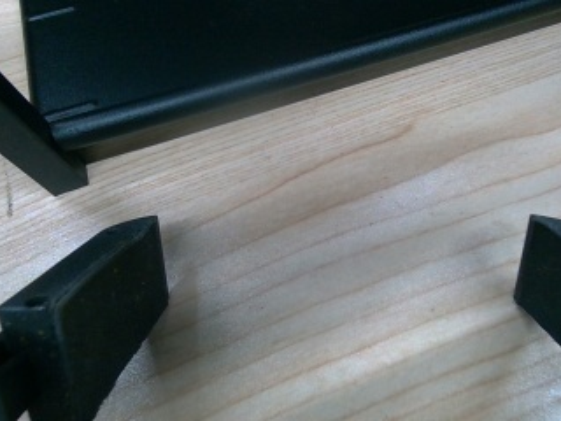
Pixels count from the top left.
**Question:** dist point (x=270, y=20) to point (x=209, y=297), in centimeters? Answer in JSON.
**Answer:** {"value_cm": 8.9}

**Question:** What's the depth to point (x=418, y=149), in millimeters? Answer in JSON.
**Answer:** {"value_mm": 113}

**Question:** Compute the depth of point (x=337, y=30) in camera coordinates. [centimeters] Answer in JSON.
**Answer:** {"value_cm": 12.0}

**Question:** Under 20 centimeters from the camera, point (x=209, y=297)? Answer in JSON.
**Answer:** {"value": true}

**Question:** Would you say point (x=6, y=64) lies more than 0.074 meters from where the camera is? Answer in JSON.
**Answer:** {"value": true}

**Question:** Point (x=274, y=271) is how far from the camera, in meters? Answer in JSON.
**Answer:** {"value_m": 0.099}

